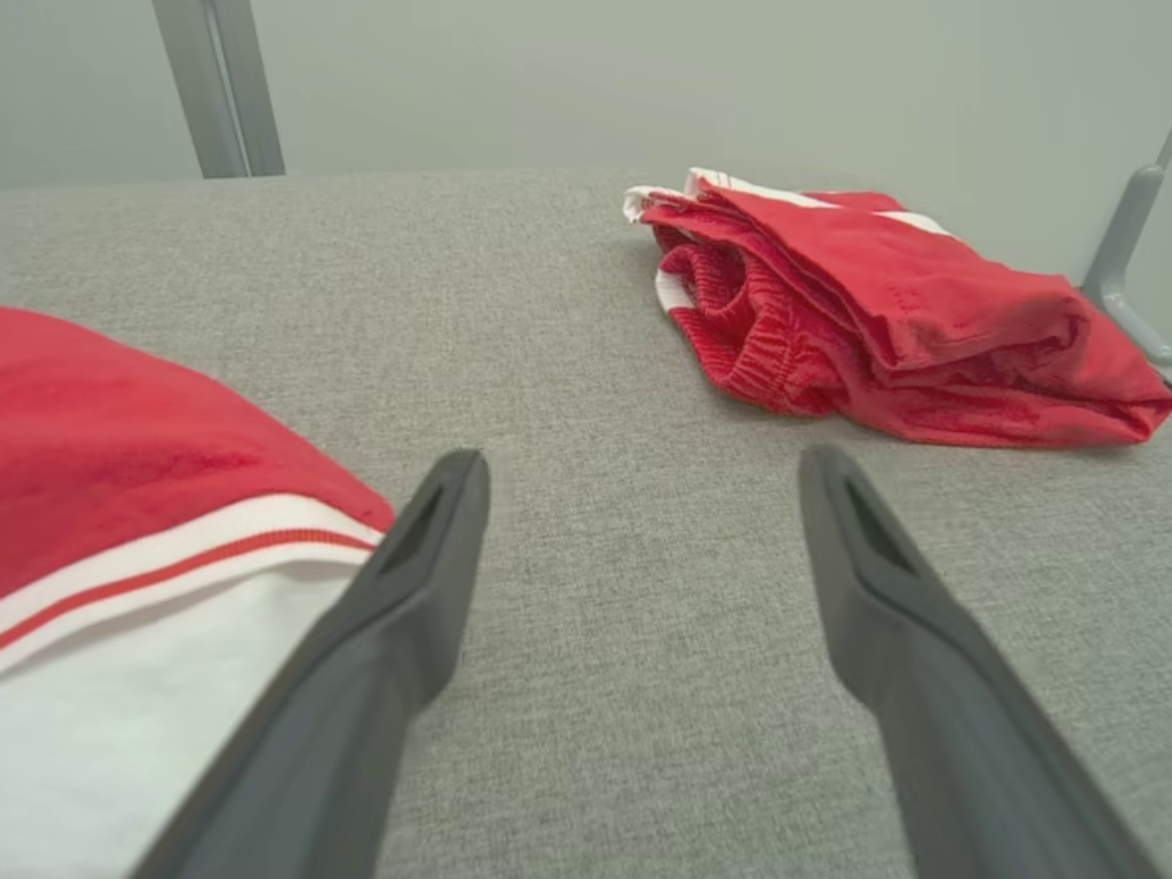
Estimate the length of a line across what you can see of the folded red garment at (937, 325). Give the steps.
Real span ≈ 17.9 cm
Edges: (659, 268), (1155, 371)
Apparent span = √((1155 − 659)² + (371 − 268)²) = 507 px
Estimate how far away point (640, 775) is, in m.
0.17
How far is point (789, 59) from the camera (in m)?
0.73
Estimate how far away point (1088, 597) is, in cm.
22.2
